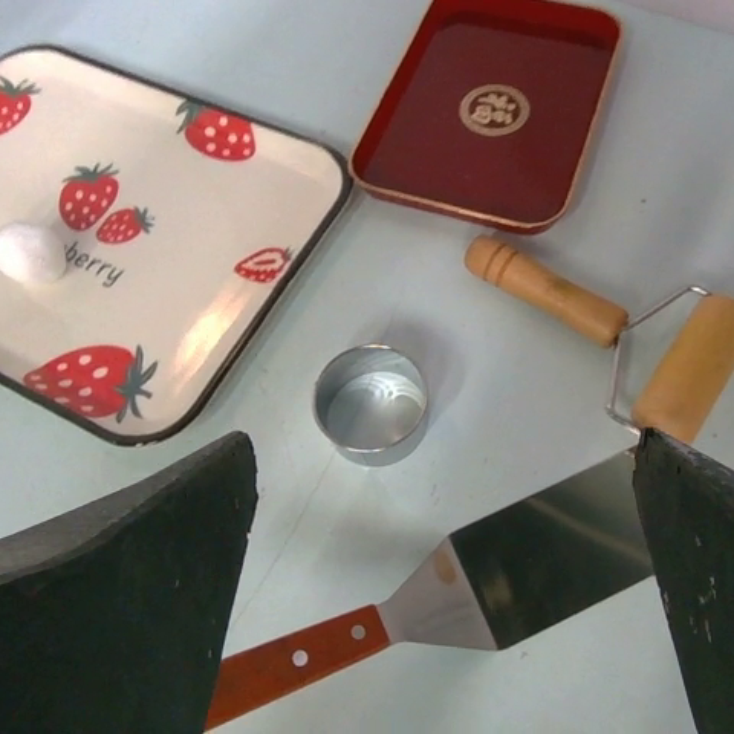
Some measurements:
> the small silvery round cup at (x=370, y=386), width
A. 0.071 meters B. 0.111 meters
A
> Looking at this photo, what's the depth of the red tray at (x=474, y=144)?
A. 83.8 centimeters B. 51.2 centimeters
B
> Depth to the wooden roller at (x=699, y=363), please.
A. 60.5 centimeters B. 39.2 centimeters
B
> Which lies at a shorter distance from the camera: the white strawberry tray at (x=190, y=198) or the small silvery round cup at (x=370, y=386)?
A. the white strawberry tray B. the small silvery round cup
B
